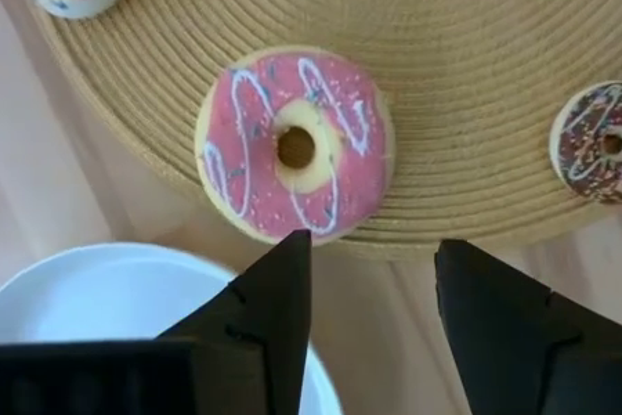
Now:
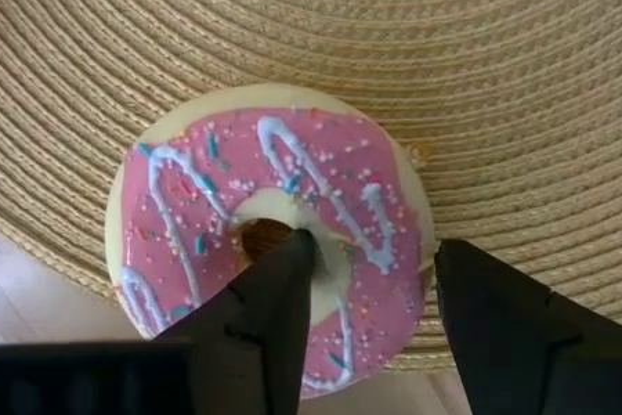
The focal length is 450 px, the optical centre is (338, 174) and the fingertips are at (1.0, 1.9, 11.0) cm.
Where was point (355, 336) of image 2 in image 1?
[341, 197]
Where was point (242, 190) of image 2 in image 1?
[284, 97]
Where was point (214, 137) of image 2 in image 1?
[273, 66]
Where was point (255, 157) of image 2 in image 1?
[294, 78]
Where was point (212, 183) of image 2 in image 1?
[267, 92]
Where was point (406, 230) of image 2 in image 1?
[377, 131]
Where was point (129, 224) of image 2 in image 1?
[215, 114]
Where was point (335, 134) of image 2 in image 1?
[341, 71]
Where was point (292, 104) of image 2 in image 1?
[319, 52]
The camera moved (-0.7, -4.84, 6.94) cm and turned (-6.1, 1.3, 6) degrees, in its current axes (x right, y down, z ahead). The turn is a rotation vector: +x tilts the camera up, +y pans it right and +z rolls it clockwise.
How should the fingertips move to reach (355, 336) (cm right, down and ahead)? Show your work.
Same point in image 1: (341, 197)
Lens distortion: small
With the camera's turn undone = (341, 197) rotated by (6.1, -1.3, -6) degrees = (331, 149)
Shift in y = 149 - 336 = -187 px
Pixels from centre = 149 - 174 = -25 px
Depth = (focal length · move down - pixels from centre · move ahead) / shift = (450 · (-4.84) - (-25) · 6.94) / (-187) = (-2178 - (-173.5)) / (-187) = -2004.5 / (-187) = 10.7 cm
Right of the camera = (x - centre x) · depth / focal length = (355 - 338) · 10.7 / 450 = 0.4 cm
Down from the camera = (y - centre y) · depth / focal length = (336 - 174) · 10.7 / 450 = 3.9 cm
Offset = (right, down, depth) - fingertips = (0.4, 3.9, 10.7) - (1.0, 1.9, 11.0) = (-0.6, 2.0, -0.3) cm
Would the fingertips close on that exact spot? maybe
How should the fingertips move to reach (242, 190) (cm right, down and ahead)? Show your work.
Same point in image 1: (284, 97)
Lens distortion: small
With the camera's turn undone = (284, 97) rotated by (6.1, -1.3, -6) degrees = (262, 53)
Shift in y = 53 - 190 = -137 px
Pixels from centre = 53 - 174 = -121 px
Depth = (focal length · move down - pixels from centre · move ahead) / shift = (450 · (-4.84) - (-121) · 6.94) / (-137) = (-2178 - (-839.74)) / (-137) = -1338.26 / (-137) = 9.8 cm
Right of the camera = (x - centre x) · depth / focal length = (242 - 338) · 9.8 / 450 = -2.1 cm
Down from the camera = (y - centre y) · depth / focal length = (190 - 174) · 9.8 / 450 = 0.3 cm
Offset = (right, down, depth) - fingertips = (-2.1, 0.3, 9.8) - (1.0, 1.9, 11.0) = (-3.1, -1.6, -1.2) cm
Would the fingertips close on that exact spot? no
